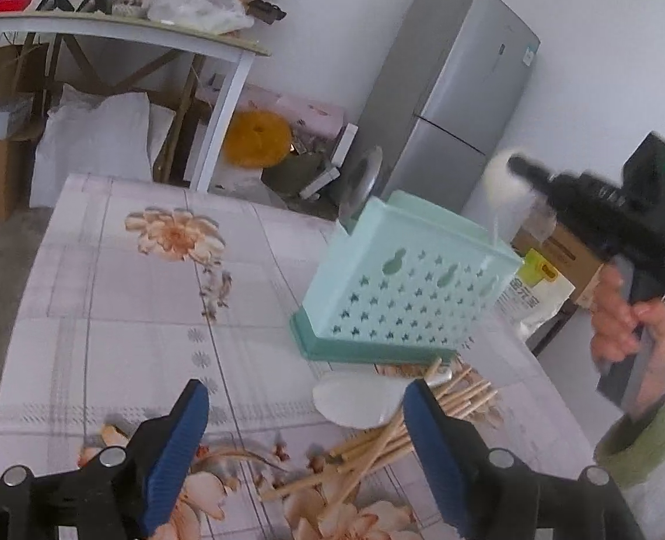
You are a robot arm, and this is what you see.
Of the point at (542, 98) and the point at (452, 268), which lies nearer to the camera? Reply in plain English.
Looks like the point at (452, 268).
the point at (84, 225) or the point at (373, 200) nearer to camera
Reply in plain English.
The point at (373, 200) is closer to the camera.
For the point at (553, 108) and the point at (150, 157), whose distance to the camera is larger? Reply in plain English.
I'd go with the point at (553, 108).
From the camera, how far is the point at (423, 300) in cm? Reply in plain English.
29.5 cm from the camera.
Say how far the point at (84, 225) is from the point at (542, 98). I need it in cm. Reply in plain English.
approx 217.7 cm
Please determine how far apart the point at (452, 268) and the point at (150, 157) are. I need it in cm. Reply in plain English.
Looks like 136.5 cm.
